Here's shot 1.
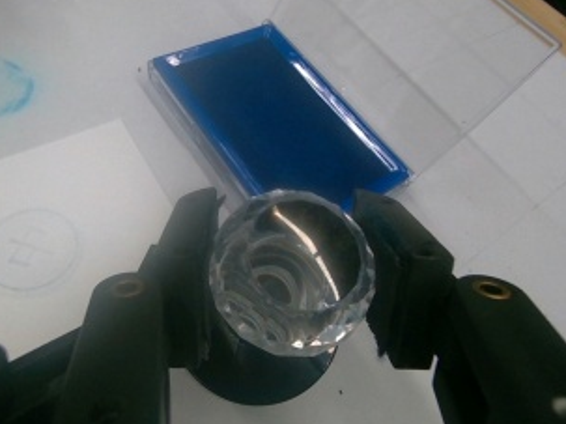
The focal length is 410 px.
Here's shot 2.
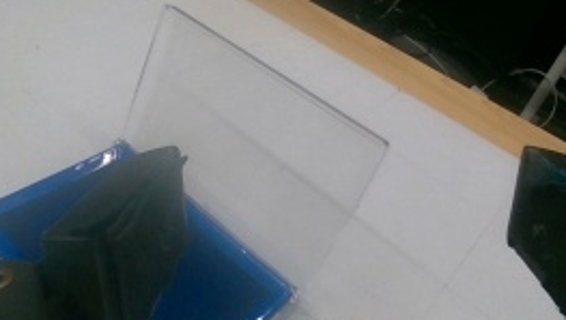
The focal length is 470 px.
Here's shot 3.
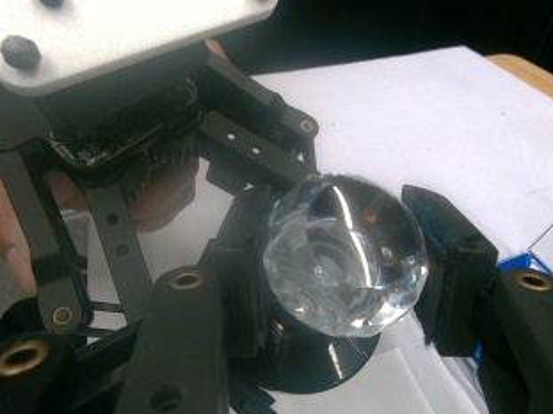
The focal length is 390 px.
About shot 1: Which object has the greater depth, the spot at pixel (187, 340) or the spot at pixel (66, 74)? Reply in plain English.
That would be the spot at pixel (66, 74).
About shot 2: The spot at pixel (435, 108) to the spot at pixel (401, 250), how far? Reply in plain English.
6.3 inches or so.
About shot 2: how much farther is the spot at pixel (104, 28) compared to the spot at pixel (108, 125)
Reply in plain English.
Around 3.2 inches deeper.
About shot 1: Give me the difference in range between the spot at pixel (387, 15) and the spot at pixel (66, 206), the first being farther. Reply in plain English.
5.3 inches.
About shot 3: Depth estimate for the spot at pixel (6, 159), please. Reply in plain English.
4.7 inches or so.
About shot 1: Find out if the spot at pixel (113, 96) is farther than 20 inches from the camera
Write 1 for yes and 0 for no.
0
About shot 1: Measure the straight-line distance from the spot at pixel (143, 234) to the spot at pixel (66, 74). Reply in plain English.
About 4.4 inches, straight-line.
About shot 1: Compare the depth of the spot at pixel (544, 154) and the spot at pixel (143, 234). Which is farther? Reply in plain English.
That's the spot at pixel (544, 154).
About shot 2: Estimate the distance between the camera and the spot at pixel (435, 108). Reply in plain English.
15.0 inches from the camera.
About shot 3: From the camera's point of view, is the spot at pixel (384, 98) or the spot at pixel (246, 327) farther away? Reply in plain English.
My answer is the spot at pixel (384, 98).
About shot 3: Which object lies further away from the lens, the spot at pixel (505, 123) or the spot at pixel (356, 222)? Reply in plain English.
The spot at pixel (505, 123) is the farther one.
